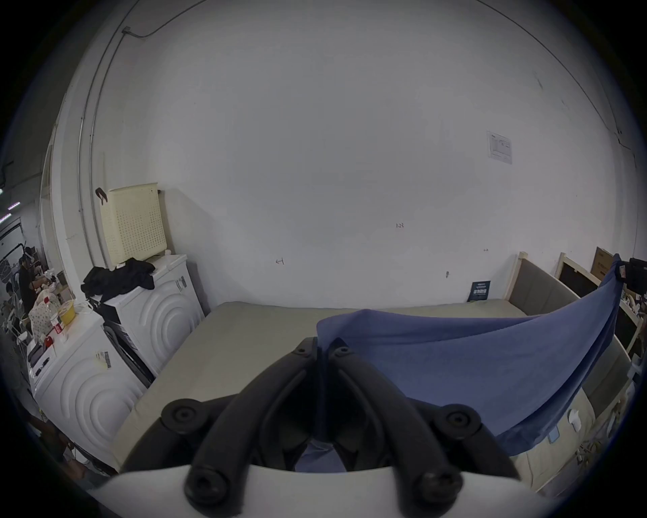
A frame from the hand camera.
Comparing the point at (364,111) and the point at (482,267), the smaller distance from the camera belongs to the point at (364,111).
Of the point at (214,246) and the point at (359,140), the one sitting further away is the point at (214,246).
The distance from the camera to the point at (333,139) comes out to 78.8 cm.
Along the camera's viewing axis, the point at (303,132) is 78.3 cm out.
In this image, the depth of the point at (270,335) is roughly 86.2 cm.
